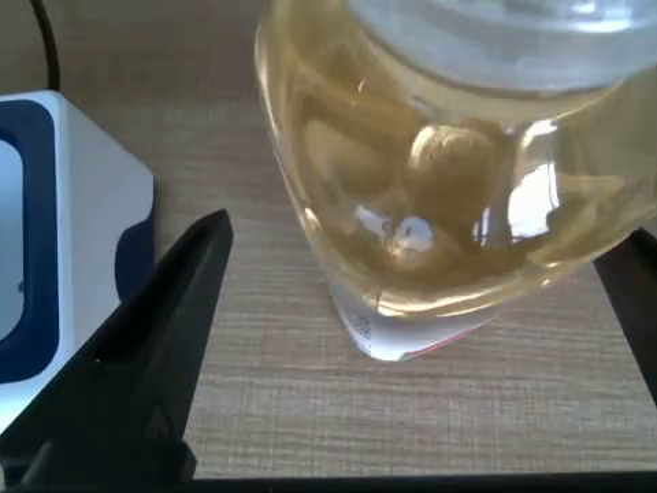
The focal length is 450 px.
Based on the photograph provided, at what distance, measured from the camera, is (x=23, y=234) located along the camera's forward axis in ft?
0.476

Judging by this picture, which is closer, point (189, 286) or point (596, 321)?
point (189, 286)

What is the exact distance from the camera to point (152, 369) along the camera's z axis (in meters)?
0.077

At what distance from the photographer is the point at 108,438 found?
0.214ft

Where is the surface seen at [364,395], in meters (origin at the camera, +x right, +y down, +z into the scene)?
(0.015, 0.060, 0.180)

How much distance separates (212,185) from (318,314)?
8.1 cm

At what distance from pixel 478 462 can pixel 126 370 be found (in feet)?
0.471

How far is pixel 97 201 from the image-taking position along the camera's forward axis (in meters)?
0.163

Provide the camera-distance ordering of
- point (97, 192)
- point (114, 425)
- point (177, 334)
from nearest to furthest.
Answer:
point (114, 425)
point (177, 334)
point (97, 192)

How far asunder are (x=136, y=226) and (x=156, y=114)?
0.077m

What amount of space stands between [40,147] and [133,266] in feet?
0.172

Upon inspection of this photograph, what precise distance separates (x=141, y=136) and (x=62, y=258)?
0.107 m

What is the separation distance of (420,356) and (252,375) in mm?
70

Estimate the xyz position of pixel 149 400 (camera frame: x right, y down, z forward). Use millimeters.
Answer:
(-29, 25, 75)

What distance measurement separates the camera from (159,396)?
7.8cm

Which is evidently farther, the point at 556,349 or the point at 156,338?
the point at 556,349

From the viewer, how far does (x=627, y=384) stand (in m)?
0.170

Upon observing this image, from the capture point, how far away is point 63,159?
14.9cm

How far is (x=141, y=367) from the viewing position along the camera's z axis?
2.96 inches

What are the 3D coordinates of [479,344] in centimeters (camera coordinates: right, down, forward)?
(6.3, 4.1, 18.1)

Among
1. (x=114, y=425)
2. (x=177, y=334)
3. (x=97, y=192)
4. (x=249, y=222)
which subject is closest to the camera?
(x=114, y=425)

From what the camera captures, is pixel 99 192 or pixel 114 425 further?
pixel 99 192

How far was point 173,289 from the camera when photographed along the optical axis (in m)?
0.092
